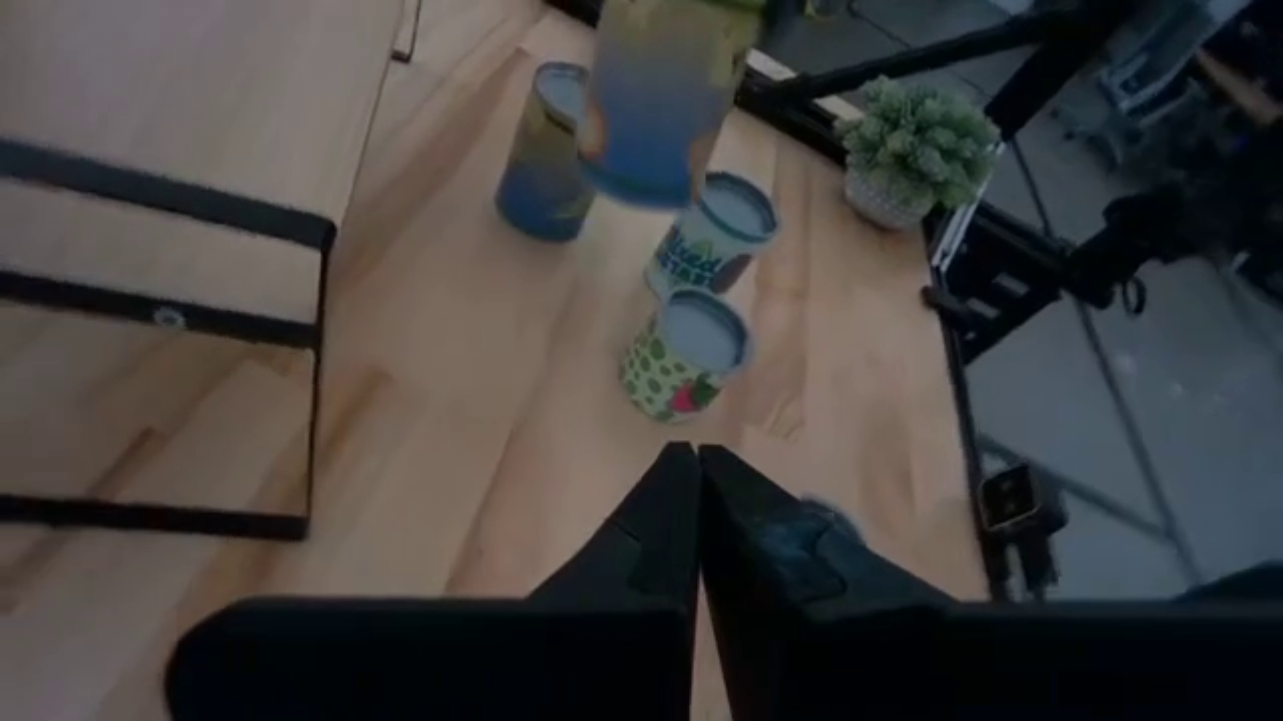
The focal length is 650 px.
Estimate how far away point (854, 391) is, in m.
0.511
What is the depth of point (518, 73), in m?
0.584
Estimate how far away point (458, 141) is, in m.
0.491
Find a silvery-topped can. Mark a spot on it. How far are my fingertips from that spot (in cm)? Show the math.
Where the fingertips would meet: at (705, 479), depth ≈ 11.0 cm
Silvery-topped can: at (674, 43), depth ≈ 25.3 cm
Forward = object depth - fingertip depth = 25.3 - 11.0 = 14.3 cm
Right of the fingertips ≈ 0.1 cm
Down from the fingertips ≈ -14.6 cm
Distance = √(forward² + right² + down²) = √(14.3² + 0.1² + (-14.6)²) = 20.4 cm
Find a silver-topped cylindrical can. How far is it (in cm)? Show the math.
Location: (724, 229)
Opposite edges: (677, 218), (744, 269)
Size in the image = √((744 - 677)² + (269 - 218)²) = 84 px
Actual size ≈ 5.8 cm
Depth = focal length · actual size / size in the image = 650 · 5.8 / 84 = 44.9 cm
